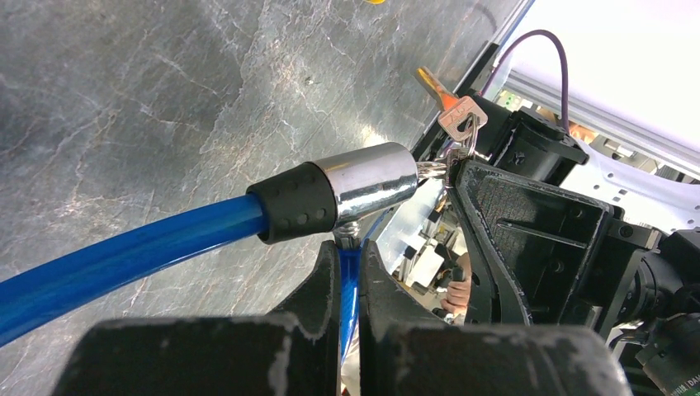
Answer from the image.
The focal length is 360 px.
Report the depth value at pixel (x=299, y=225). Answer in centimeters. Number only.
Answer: 10.7
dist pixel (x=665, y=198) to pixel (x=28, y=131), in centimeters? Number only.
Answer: 53.0
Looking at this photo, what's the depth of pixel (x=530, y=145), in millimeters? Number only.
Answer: 392
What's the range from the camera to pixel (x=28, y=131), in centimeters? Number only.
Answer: 8.0
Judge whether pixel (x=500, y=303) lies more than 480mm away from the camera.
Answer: No.
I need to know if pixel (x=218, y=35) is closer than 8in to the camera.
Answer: Yes.
